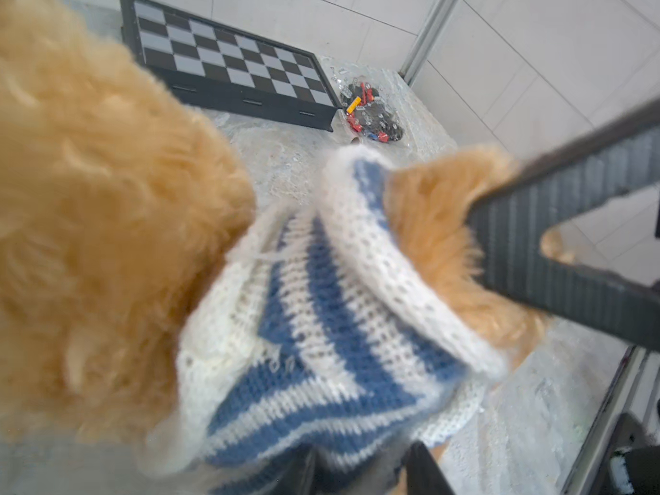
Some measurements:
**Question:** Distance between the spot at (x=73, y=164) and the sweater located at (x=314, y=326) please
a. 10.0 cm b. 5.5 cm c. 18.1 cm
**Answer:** b. 5.5 cm

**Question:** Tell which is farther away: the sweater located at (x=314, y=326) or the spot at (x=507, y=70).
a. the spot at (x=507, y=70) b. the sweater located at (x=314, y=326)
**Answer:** a. the spot at (x=507, y=70)

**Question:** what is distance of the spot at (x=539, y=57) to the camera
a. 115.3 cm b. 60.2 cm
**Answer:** b. 60.2 cm

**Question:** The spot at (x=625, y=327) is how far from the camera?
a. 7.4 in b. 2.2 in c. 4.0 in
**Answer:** b. 2.2 in

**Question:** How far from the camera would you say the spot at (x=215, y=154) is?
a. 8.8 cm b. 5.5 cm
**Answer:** a. 8.8 cm

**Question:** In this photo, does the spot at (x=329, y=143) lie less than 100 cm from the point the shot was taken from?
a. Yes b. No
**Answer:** a. Yes

